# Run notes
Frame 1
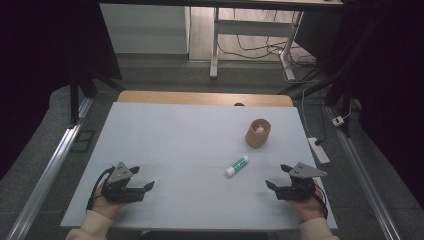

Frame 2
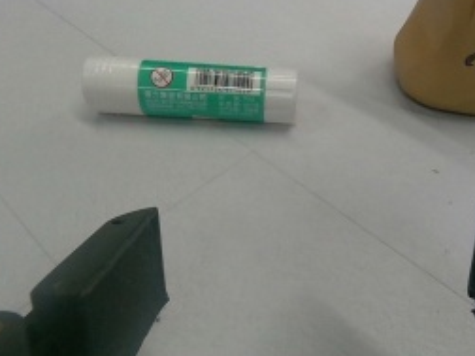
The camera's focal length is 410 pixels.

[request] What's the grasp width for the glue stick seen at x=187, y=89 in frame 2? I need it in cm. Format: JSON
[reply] {"estimate_cm": 2.4}
